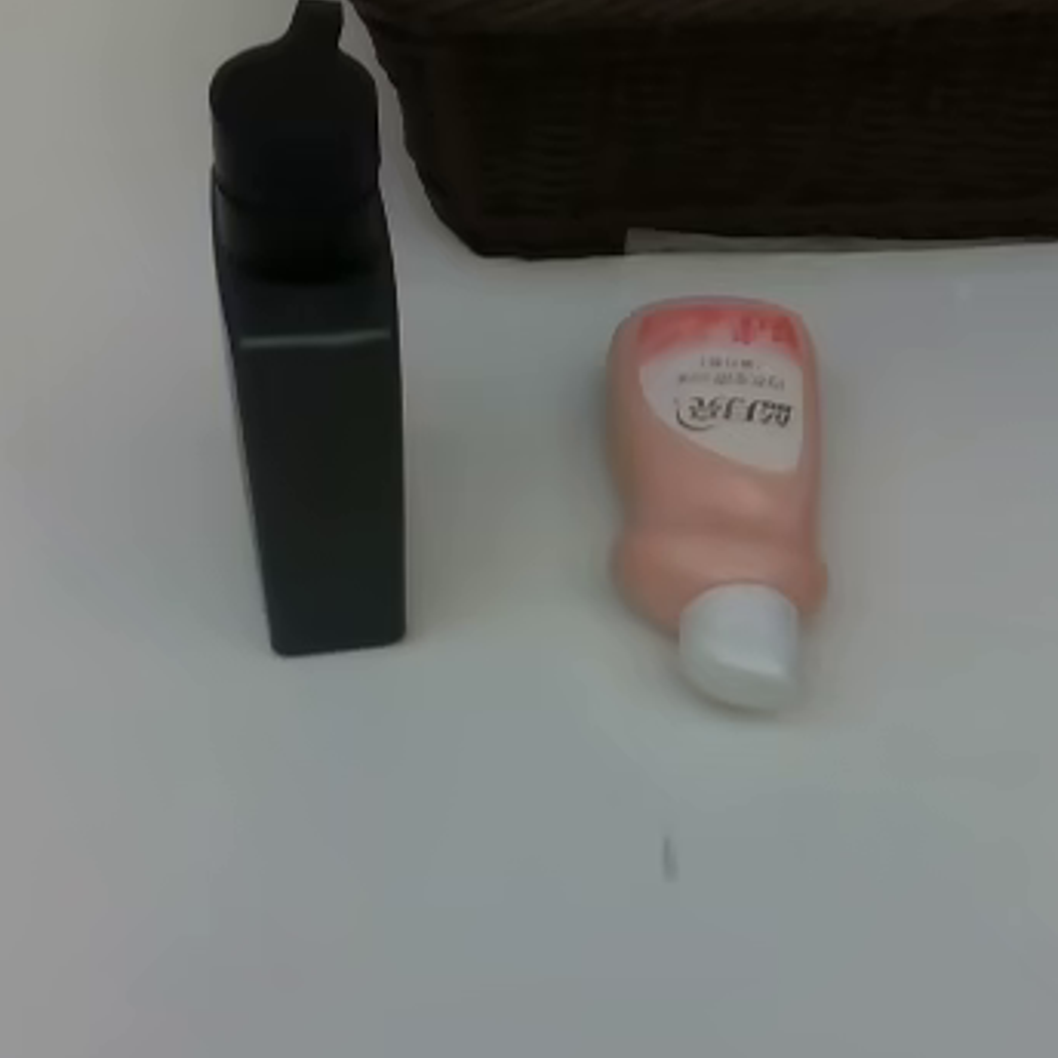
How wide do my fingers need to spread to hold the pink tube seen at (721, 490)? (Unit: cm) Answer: 5 cm.
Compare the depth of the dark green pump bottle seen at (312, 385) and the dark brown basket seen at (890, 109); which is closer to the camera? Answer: The dark green pump bottle.
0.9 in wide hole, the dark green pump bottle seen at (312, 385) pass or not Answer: No.
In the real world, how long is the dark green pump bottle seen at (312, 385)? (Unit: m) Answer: 0.14 m.
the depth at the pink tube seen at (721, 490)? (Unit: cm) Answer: 45 cm.
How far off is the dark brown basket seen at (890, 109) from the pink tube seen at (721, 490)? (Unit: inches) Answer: 5 in.
